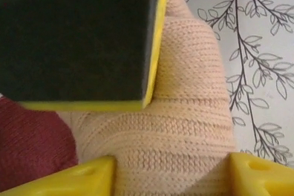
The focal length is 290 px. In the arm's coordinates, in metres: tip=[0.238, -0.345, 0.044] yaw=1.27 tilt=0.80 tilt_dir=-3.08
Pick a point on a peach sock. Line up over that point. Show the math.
Peach sock: pixel (182, 130)
Spot straight below the gripper: (172, 168)
Gap right in the picture ≈ 0.008 m
Gap up in the picture ≈ 0.012 m
Picture right, in the arm's axes = (cos(yaw), sin(yaw)) = (cos(1.27), sin(1.27)) = (0.296, 0.955)
Picture up, in the arm's axes = (-sin(yaw), cos(yaw)) = (-0.955, 0.296)
Move = gap right × picture right + gap up × picture up = 0.008 × (0.296, 0.955) + 0.012 × (-0.955, 0.296) = (-0.009, 0.011) m
New position = tip + move = (0.238, -0.345) + (-0.009, 0.011) = (0.229, -0.334) m
Length of the move = √((-0.009)² + 0.011²) = 0.014 m
Lined up already (within 0.02 m)? 0.014 < 0.02, so yes
